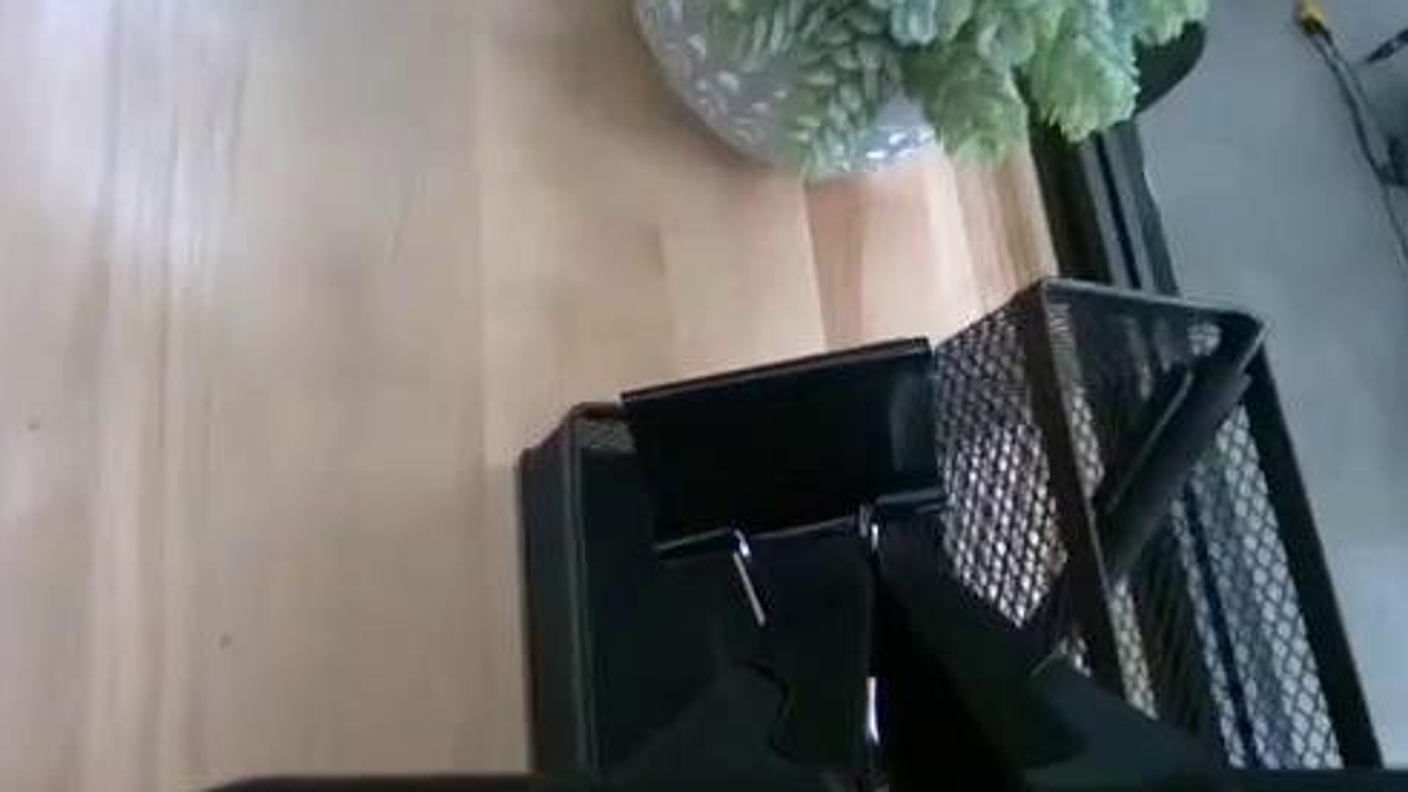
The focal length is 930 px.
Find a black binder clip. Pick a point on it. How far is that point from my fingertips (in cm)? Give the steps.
Where the fingertips would meet: at (882, 574), depth ~ 10.9 cm
Black binder clip: at (784, 443), depth ~ 10.8 cm
Ahead = object depth - fingertip depth = 10.8 - 10.9 = -0.1 cm
Right of the fingertips ~ -1.1 cm
Down from the fingertips ~ -1.5 cm
Distance = sqrt(ahead**2 + right**2 + down**2) = sqrt((-0.1)**2 + (-1.1)**2 + (-1.5)**2) = 1.9 cm
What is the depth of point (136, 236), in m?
0.165
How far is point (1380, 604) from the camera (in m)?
1.880
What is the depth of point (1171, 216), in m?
1.901
